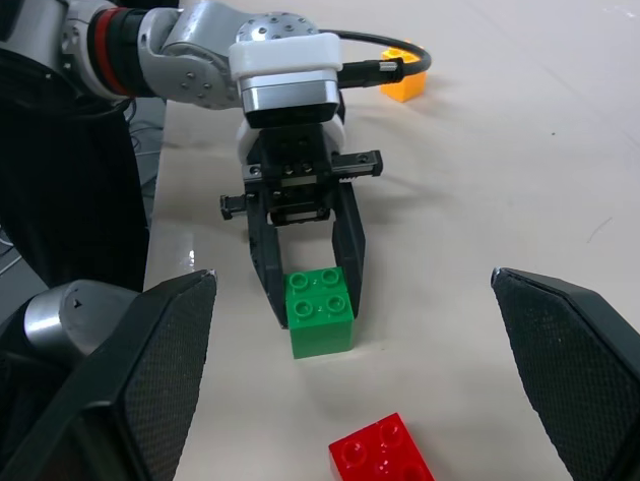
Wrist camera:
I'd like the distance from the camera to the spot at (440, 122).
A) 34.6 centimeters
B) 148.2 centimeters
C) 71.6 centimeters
A
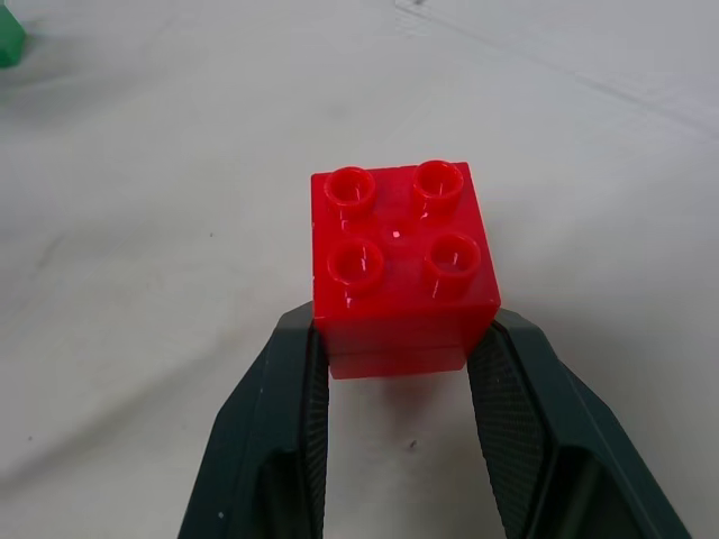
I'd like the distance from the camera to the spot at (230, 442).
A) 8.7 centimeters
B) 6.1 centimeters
B
